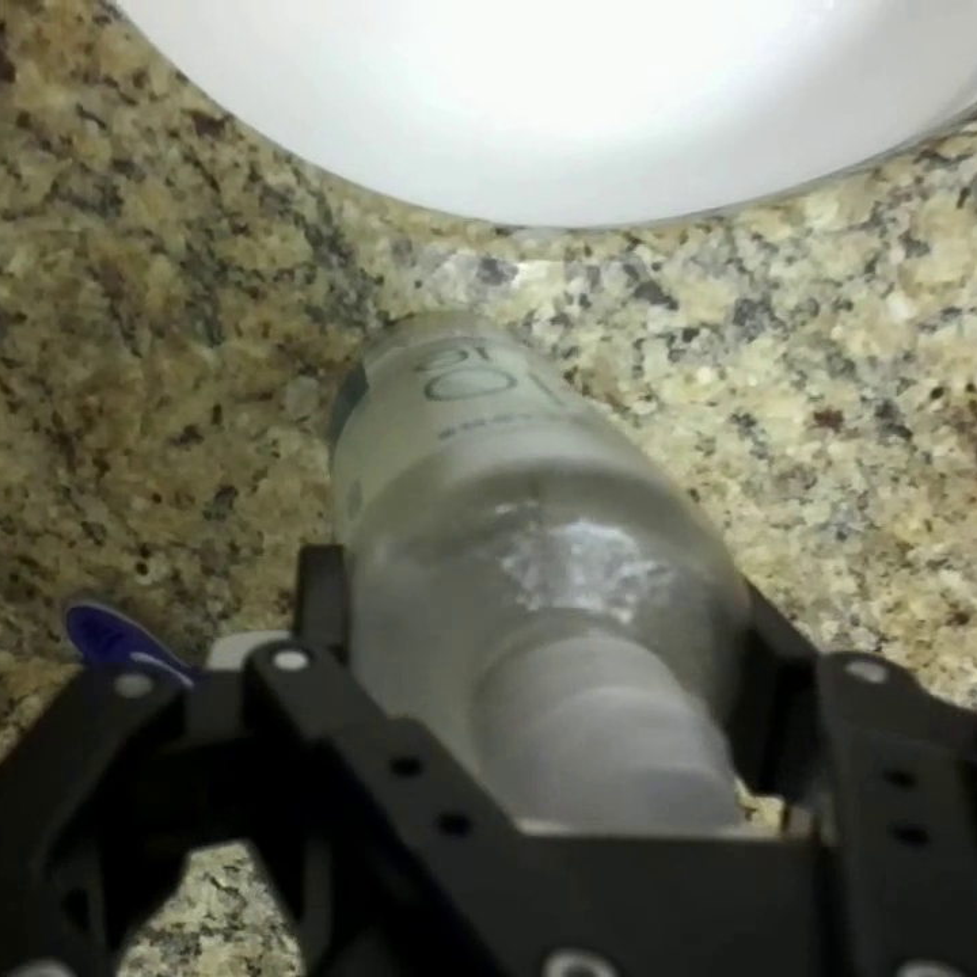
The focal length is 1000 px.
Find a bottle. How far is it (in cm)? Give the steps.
Pixel: (544, 581)
Edge pixels: (349, 573), (737, 573)
Span in the image = 737 − 349 = 388 px
Actual span ≈ 5.2 cm
Distance from the camera = focal length × actual span ÷ span in the image = 1000 × 5.2 ÷ 388 = 13.4 cm
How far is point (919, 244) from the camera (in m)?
0.243
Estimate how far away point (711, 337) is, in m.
0.249
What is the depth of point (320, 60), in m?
0.228
